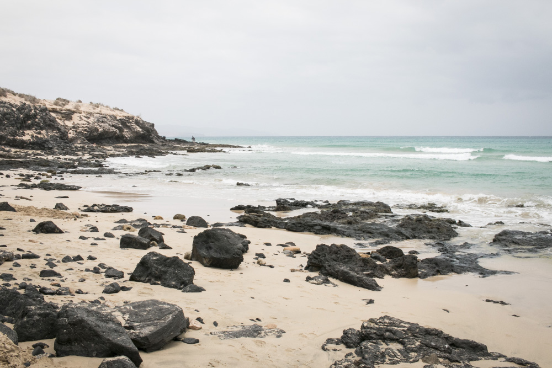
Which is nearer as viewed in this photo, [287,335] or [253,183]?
[287,335]

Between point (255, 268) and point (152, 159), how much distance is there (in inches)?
1110

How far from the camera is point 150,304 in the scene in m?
3.25

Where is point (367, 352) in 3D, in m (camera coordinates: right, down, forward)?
(0.77, 1.41, 3.19)

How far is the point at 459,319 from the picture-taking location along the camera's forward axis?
4.37 metres

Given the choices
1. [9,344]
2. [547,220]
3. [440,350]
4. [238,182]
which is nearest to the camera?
[9,344]

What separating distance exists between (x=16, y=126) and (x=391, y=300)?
3396 centimetres

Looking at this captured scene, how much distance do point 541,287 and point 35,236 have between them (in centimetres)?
788

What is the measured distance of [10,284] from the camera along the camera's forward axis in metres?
3.78

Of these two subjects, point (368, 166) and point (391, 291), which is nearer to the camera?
point (391, 291)

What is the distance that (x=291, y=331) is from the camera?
362 centimetres

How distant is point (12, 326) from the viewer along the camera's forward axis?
113 inches

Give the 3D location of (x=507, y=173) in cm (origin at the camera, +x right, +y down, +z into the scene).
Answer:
(1384, -63, 2267)

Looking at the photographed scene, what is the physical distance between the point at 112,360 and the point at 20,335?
0.83m

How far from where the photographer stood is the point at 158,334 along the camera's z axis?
116 inches

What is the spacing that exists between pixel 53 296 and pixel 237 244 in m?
2.71

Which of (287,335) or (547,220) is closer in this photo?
(287,335)

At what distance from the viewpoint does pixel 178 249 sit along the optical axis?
21.2 ft

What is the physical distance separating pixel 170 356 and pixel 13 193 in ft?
39.7

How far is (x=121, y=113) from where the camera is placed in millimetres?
47688

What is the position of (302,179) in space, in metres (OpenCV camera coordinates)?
(1.43, -0.27, 20.64)

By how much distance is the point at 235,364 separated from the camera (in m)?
2.90

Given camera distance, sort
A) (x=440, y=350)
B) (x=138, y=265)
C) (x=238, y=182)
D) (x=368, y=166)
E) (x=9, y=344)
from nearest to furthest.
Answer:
1. (x=9, y=344)
2. (x=440, y=350)
3. (x=138, y=265)
4. (x=238, y=182)
5. (x=368, y=166)
